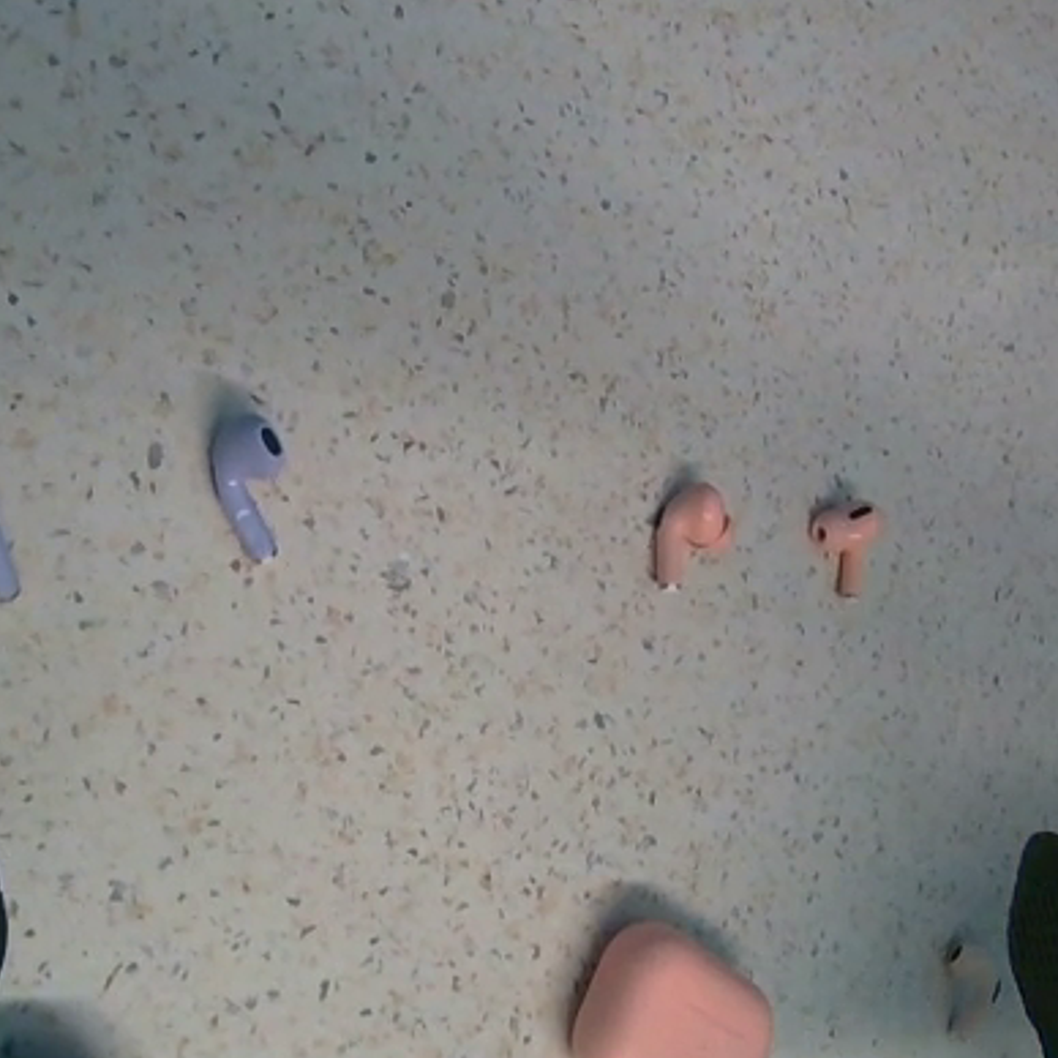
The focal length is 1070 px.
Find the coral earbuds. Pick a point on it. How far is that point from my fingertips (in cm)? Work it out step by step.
Where the fingertips would meet: pixel (505, 893), depth: about 9.3 cm
Coral earbuds: pixel (688, 524), depth: about 29.8 cm
Forward = object depth - fingertip depth = 29.8 - 9.3 = 20.5 cm
Right of the fingertips: about 5.4 cm
Down from the fingertips: about -2.8 cm
Straight-line distance = sqrt(forward^2 + right^2 + down^2) = sqrt(20.5^2 + 5.4^2 + (-2.8)^2) = 21.4 cm
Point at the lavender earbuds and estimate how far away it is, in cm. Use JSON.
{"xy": [249, 473], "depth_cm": 22.9}
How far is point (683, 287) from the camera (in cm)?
31.6
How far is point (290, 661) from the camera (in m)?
0.239
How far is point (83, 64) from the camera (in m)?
0.223
